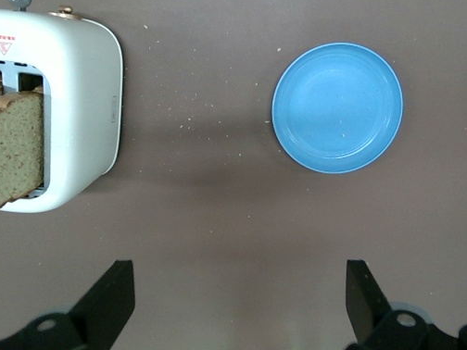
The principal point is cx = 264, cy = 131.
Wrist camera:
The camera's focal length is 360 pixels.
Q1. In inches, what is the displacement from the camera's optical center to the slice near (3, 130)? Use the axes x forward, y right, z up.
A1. (13.3, -9.8, 0.1)

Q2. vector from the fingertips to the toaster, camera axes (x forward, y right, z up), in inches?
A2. (8.2, -7.8, 5.7)

